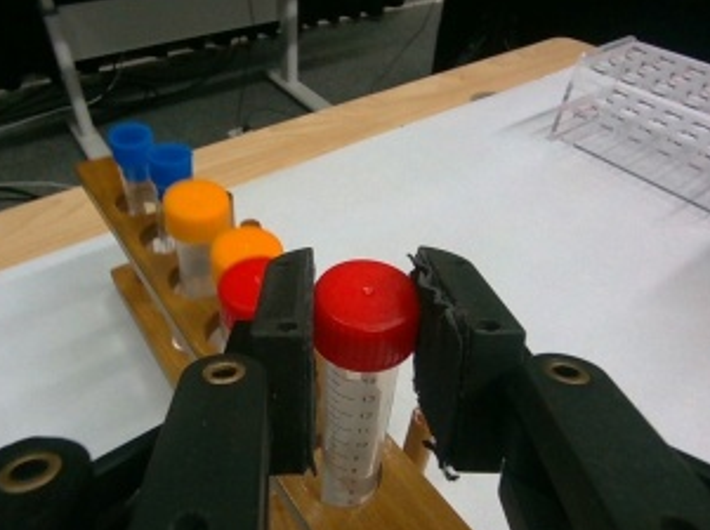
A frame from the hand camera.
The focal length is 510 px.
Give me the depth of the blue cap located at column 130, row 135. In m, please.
0.203 m

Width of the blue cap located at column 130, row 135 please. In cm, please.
1.5 cm

